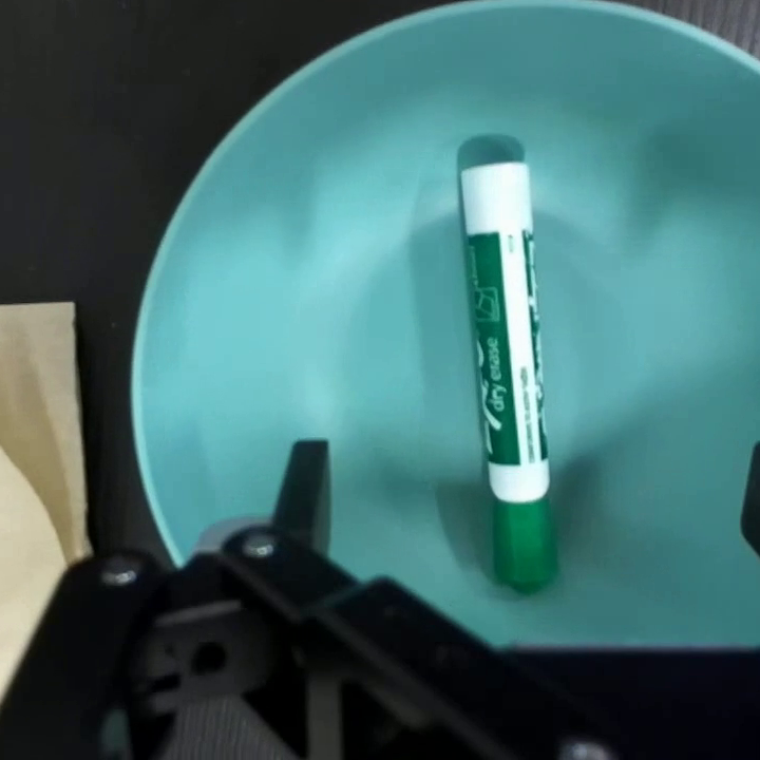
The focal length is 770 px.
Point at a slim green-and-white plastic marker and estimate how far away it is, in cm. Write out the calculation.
Position in the image: (508, 339)
Endpoints: (491, 138), (524, 592)
Apparent span = sqrt((524 - 491)**2 + (592 - 138)**2) = 455 px
True span ~ 13.0 cm
Depth = focal length * true span / apparent span = 770 * 13.0 / 455 = 22.0 cm
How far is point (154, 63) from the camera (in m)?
0.22
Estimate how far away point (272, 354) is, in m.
0.22
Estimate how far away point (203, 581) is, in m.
0.11
